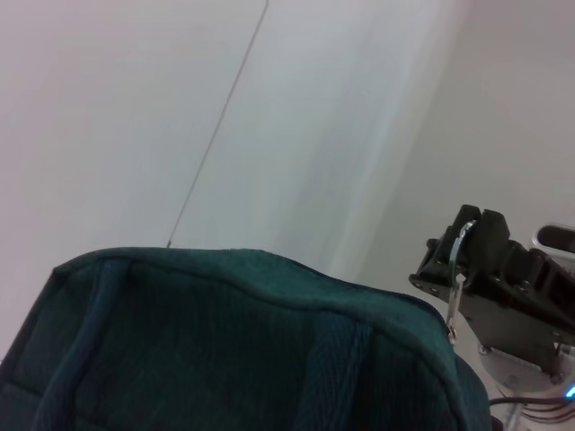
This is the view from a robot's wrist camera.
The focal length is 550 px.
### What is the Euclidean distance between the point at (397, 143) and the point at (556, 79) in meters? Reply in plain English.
The real-world distance between the point at (397, 143) and the point at (556, 79) is approximately 0.49 meters.

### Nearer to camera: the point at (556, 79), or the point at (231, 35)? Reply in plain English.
Looking at the point at (556, 79) and the point at (231, 35), the camera sits closer to the point at (231, 35).

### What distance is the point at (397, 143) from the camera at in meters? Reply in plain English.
The z-distance from the camera to the point at (397, 143) is 1.34 meters.

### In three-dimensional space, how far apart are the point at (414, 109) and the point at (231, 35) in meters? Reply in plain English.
As the crow flies, the point at (414, 109) to the point at (231, 35) is 0.85 meters.

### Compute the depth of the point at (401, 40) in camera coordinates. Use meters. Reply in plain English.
The distance from the camera to the point at (401, 40) is 1.08 meters.

